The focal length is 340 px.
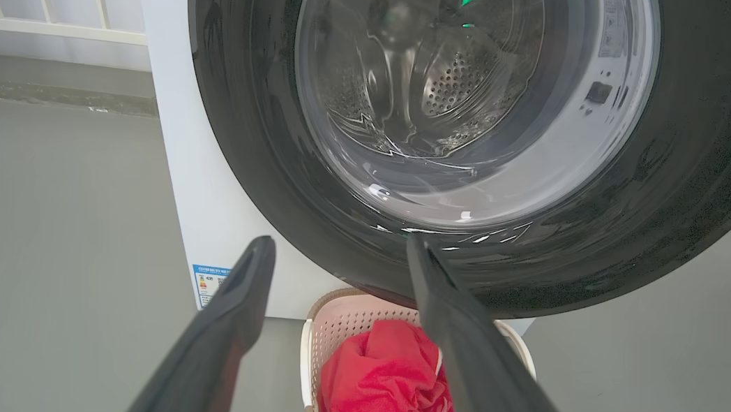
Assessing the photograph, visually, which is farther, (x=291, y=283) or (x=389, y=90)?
(x=291, y=283)

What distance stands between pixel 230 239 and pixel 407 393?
28.8 centimetres

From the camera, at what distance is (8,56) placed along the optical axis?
3.212 ft

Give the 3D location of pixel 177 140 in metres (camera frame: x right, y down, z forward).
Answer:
(-0.209, -0.072, 0.366)

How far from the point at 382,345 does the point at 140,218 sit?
577 mm

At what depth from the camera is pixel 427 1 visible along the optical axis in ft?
1.034

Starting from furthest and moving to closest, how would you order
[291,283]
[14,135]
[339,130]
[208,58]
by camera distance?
[14,135] → [291,283] → [339,130] → [208,58]

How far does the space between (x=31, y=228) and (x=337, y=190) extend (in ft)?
2.263

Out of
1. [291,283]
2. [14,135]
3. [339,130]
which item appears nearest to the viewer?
[339,130]

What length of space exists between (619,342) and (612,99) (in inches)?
20.45

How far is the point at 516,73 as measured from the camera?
366mm

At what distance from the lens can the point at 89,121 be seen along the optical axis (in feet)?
3.075

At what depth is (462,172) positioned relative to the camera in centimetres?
42.1

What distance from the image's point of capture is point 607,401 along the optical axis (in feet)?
1.850

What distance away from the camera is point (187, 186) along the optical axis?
0.403 m

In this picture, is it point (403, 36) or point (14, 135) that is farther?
point (14, 135)

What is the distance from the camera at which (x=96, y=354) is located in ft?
1.613

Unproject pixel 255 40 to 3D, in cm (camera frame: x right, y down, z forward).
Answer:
(-9.8, -14.8, 29.0)

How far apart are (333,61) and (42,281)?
639 mm

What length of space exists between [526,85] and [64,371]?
716mm

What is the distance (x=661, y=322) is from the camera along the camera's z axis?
2.348ft

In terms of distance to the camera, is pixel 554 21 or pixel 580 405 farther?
pixel 580 405

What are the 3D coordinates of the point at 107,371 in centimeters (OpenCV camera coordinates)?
(-37.0, 23.8, 47.8)
